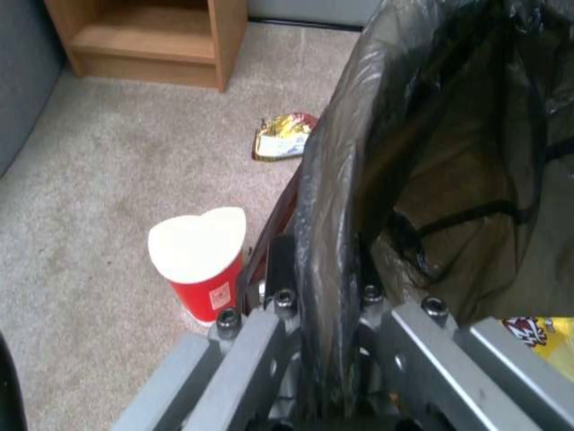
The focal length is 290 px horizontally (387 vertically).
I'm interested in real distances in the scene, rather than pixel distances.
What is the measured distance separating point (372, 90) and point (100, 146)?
2.367ft

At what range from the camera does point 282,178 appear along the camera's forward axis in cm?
62.5

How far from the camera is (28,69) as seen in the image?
66.2cm

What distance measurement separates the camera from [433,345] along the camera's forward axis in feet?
0.250

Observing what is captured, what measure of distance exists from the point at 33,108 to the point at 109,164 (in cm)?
22.3

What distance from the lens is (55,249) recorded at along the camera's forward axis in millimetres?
524

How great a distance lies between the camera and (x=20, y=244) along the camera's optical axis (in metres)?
0.525

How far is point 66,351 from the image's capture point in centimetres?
44.2

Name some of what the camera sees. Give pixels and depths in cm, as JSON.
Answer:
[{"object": "red noodle cup", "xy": [204, 270], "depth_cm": 39.2}, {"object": "dark liner", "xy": [341, 197], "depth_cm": 10.1}]

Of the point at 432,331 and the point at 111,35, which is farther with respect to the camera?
the point at 111,35

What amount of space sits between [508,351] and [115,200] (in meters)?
0.648

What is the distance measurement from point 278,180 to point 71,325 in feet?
1.317

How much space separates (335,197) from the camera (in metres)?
0.101

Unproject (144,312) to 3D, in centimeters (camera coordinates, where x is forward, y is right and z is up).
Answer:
(48.0, -23.2, -11.3)

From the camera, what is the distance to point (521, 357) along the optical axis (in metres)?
0.075

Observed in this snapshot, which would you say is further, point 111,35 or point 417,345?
point 111,35

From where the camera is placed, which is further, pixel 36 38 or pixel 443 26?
pixel 36 38

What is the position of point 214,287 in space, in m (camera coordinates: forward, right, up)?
(0.404, -0.099, -0.070)
